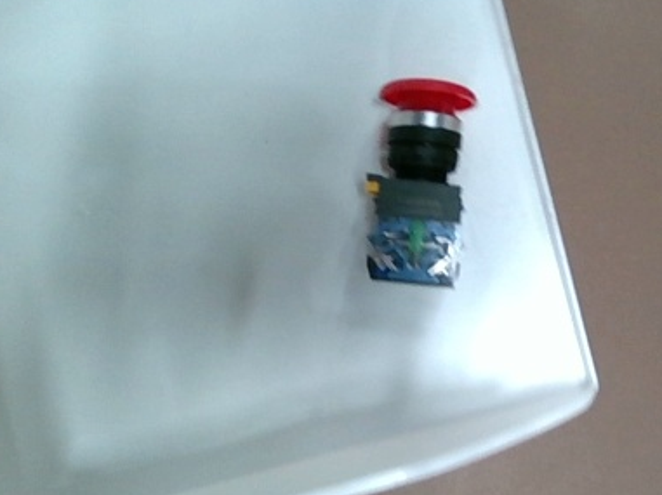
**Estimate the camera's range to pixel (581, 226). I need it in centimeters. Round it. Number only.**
41

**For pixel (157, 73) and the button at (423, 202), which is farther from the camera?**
pixel (157, 73)

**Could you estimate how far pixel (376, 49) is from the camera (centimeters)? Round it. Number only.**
29

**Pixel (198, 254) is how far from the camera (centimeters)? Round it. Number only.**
30

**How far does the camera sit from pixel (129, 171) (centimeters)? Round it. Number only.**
30

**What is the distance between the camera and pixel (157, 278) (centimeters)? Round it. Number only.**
30

